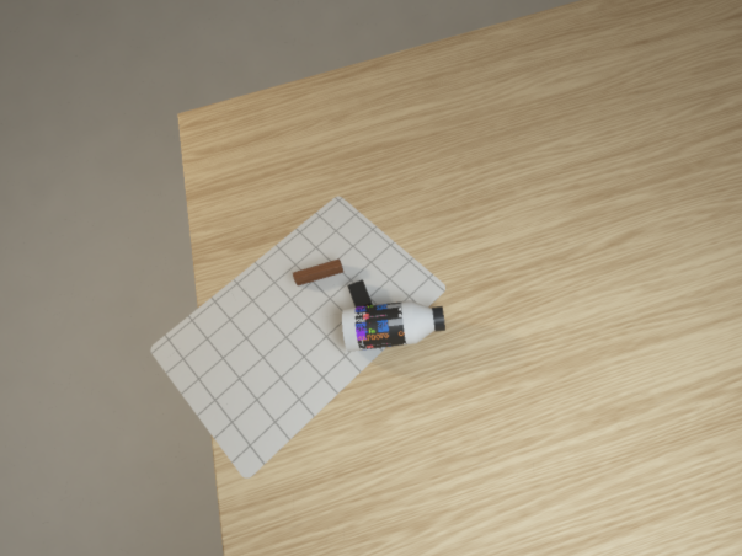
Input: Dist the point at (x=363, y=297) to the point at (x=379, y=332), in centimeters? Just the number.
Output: 7.2
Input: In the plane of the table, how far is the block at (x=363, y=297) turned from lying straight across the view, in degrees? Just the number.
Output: 71
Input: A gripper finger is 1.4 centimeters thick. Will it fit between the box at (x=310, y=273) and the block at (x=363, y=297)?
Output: Yep.
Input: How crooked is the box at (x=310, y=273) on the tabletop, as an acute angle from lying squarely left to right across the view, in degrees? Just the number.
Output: 15
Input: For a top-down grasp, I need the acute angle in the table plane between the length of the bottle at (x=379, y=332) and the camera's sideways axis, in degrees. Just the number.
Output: 4
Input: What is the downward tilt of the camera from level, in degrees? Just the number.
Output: 62
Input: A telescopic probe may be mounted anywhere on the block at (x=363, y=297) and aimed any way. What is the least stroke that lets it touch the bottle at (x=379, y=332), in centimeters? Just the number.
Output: 0.6
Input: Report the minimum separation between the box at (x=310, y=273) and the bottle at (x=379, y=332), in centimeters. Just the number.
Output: 6.7
